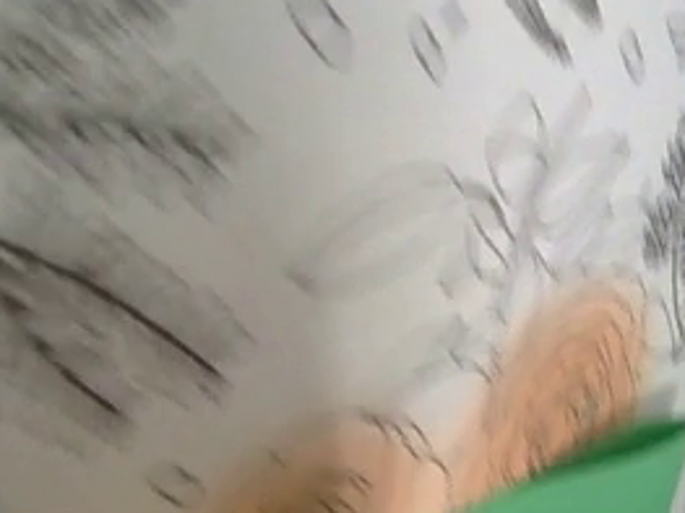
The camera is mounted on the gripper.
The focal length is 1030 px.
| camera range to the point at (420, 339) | 3.9 inches. |
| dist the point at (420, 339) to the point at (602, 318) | 1.4 inches. |
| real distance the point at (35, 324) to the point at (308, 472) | 1.4 inches. |
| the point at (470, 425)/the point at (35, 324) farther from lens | The point at (470, 425). |
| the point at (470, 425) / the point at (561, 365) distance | 0.7 inches. |
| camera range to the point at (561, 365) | 4.8 inches. |
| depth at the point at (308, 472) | 3.6 inches. |
